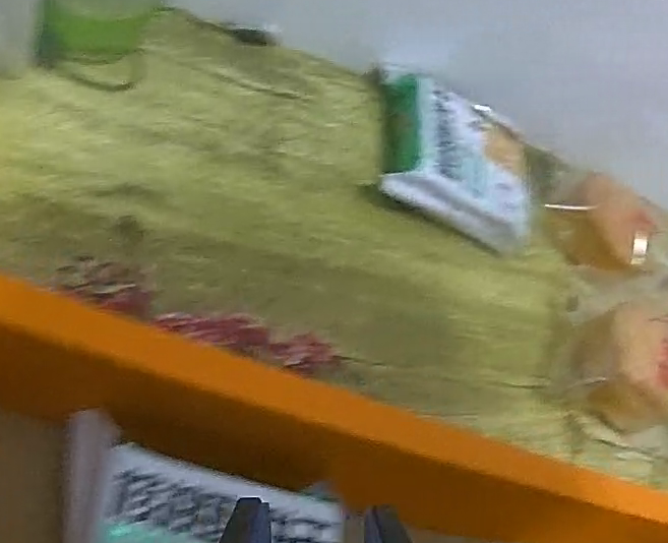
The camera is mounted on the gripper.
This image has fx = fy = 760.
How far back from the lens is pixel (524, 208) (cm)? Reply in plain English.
The depth is 40.7 cm.

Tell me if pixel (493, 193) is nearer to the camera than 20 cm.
No.

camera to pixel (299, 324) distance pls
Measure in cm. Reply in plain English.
Somewhere near 32.8 cm.

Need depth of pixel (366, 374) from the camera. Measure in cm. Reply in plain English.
It's roughly 33.3 cm from the lens.

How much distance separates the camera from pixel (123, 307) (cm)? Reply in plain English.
Around 28.7 cm.

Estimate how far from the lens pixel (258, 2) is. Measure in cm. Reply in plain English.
Around 39.2 cm.

